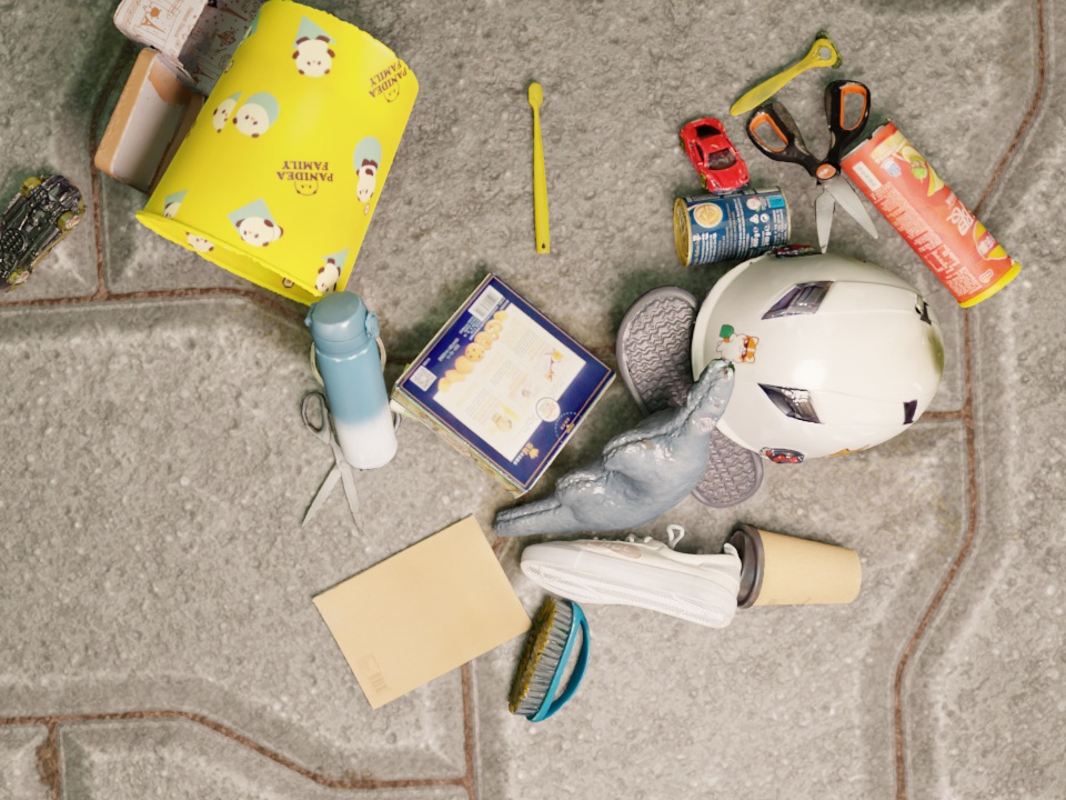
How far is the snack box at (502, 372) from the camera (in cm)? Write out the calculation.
Edge pixels: (433, 337), (568, 442)
Physical span parallel to the image plane: about 18.7 cm
Span in the image = sqrt((568 - 433)^2 + (442 - 337)^2) = 171 px
Focal length: about 1020 px
Depth = focal length * physical span / span in the image = 1020 * 18.7 / 171 = 111.5 cm
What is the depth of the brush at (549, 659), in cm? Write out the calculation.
Edge pixels: (573, 601), (532, 721)
Physical span parallel to the image plane: about 14.3 cm
Span in the image = sqrt((573 - 532)^2 + (721 - 601)^2) = 127 px
Depth = focal length * physical span / span in the image = 1020 * 14.3 / 127 = 114.9 cm
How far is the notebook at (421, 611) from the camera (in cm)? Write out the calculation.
Edge pixels: (342, 654), (503, 570)
Physical span parallel to the image plane: about 21.0 cm
Span in the image = sqrt((503 - 342)^2 + (654 - 570)^2) = 182 px
Depth = focal length * physical span / span in the image = 1020 * 21.0 / 182 = 117.7 cm
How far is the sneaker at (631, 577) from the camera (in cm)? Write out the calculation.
Edge pixels: (524, 548), (740, 588)
Physical span parallel to the image plane: about 23.9 cm
Span in the image = sqrt((740 - 524)^2 + (588 - 548)^2) = 220 px
Depth = focal length * physical span / span in the image = 1020 * 23.9 / 220 = 110.8 cm
